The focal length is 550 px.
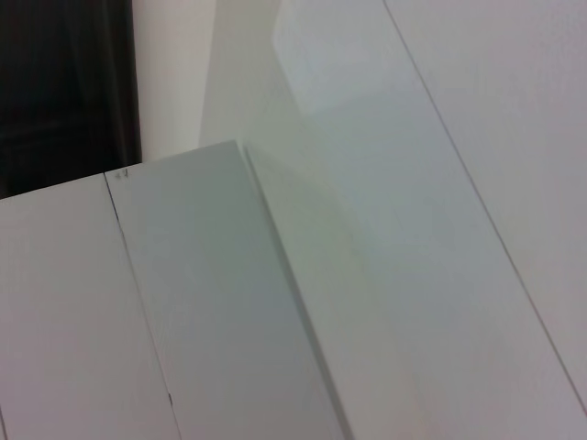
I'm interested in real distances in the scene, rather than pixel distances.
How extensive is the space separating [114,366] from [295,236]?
55.7cm

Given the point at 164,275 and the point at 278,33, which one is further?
the point at 164,275

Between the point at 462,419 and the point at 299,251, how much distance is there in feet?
2.09

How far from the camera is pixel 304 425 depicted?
1.41m

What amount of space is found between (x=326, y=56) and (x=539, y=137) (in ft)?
1.54

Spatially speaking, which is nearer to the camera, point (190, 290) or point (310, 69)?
point (310, 69)

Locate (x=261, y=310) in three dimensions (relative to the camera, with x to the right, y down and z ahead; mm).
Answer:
(-101, 233, 1474)

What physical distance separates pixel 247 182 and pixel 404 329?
2.474 feet

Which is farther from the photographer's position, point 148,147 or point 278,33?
point 148,147

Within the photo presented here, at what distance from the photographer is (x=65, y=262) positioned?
1444mm

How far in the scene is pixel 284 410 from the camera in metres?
1.41

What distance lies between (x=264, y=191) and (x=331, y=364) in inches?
19.49

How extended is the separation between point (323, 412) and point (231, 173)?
68.6cm

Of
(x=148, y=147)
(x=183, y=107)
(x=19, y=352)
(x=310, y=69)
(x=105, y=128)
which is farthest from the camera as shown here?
(x=105, y=128)

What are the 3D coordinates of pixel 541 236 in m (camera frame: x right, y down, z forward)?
(0.257, 0.014, 0.596)

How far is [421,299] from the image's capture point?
34.32 inches

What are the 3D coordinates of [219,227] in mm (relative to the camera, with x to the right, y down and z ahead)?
(-220, 14, 1521)

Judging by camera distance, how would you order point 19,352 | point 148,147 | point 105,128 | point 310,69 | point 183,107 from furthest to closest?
point 105,128
point 148,147
point 183,107
point 19,352
point 310,69

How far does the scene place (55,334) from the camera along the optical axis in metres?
1.40

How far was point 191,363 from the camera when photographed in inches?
55.87

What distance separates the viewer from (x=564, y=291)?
0.59 meters

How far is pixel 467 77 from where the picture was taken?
0.63 metres

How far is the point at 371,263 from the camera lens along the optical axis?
1.01m
